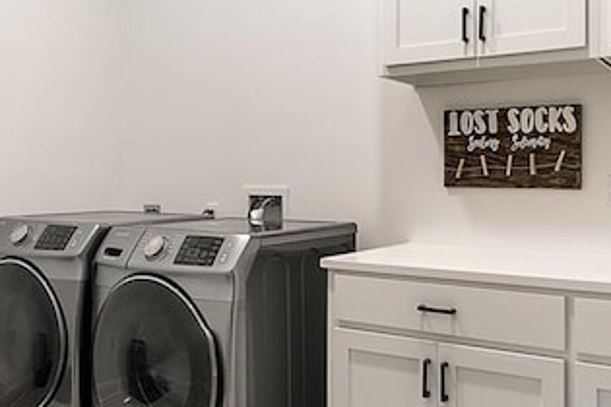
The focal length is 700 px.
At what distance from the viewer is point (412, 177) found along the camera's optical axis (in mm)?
2630

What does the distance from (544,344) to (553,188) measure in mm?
702

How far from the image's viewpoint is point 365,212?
9.08 feet

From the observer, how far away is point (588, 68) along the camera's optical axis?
7.16 feet

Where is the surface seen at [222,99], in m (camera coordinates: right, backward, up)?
(-0.38, -3.22, 0.48)

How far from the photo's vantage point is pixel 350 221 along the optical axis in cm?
281

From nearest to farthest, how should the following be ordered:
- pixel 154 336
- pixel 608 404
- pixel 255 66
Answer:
1. pixel 608 404
2. pixel 154 336
3. pixel 255 66

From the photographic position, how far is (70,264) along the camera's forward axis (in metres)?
2.51

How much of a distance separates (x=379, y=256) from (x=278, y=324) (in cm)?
40

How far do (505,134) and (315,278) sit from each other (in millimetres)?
840

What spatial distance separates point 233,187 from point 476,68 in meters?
1.36

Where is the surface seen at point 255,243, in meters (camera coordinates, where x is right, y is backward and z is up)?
(-0.15, -2.17, -0.12)

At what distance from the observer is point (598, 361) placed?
5.63 feet

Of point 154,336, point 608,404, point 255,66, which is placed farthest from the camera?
point 255,66

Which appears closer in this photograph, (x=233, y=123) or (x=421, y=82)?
(x=421, y=82)

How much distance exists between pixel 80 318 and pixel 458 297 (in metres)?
1.34

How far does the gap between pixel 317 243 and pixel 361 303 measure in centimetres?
39

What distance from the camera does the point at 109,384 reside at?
7.87 feet

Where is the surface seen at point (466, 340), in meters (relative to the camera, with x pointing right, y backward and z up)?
(0.45, -1.92, -0.38)

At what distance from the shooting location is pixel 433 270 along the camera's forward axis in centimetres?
197

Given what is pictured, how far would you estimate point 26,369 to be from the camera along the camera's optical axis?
263 cm

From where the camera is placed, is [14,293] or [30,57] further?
[30,57]

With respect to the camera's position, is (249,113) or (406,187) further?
(249,113)
